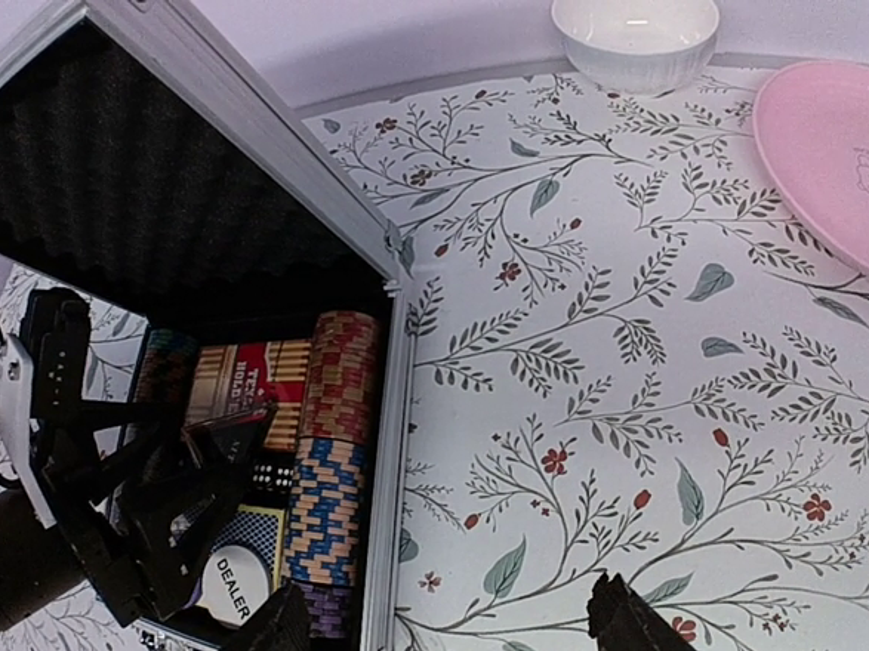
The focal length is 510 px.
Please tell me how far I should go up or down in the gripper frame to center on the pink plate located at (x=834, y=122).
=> The up/down offset of the pink plate located at (x=834, y=122) from the tool axis, in the gripper's frame, is 12.5 cm up.
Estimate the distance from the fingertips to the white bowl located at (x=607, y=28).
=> The fingertips are 38.2 cm from the white bowl located at (x=607, y=28).
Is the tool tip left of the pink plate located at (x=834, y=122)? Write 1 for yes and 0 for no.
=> 1
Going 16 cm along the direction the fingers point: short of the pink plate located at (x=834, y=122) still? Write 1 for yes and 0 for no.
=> 1
